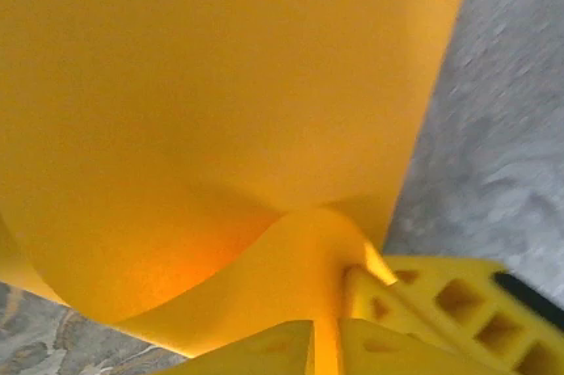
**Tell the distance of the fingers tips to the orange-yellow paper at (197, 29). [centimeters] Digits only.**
6.0

